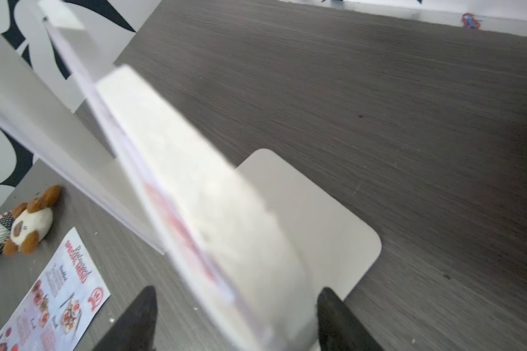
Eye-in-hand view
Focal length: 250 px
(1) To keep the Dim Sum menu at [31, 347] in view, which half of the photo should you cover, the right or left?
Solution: right
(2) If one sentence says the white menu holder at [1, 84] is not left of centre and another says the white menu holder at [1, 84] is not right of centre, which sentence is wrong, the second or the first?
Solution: the first
